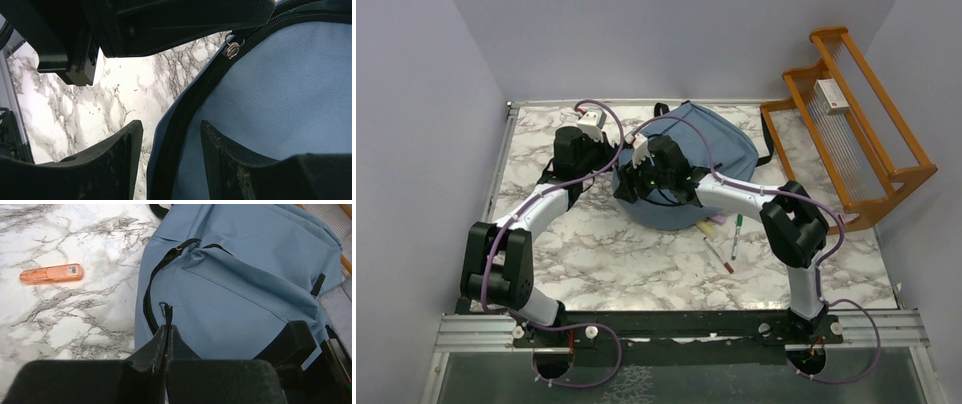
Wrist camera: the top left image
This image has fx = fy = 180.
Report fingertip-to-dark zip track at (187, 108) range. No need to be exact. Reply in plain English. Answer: Straight-line range from the fingertips to the dark zip track at (187, 108): 0.02 m.
